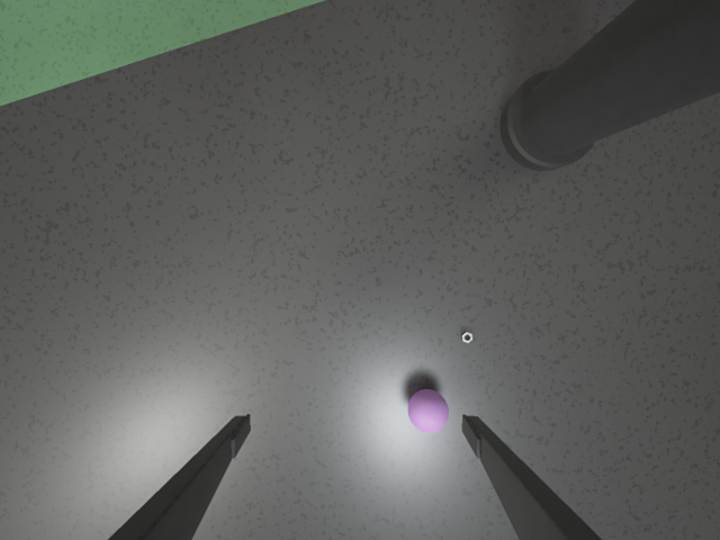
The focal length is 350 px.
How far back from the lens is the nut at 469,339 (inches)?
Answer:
13.9
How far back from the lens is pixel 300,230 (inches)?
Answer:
13.6
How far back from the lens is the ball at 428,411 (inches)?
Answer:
12.7
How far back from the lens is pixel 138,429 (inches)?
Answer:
14.1
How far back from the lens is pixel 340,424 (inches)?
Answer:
14.2
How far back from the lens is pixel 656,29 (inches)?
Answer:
6.8
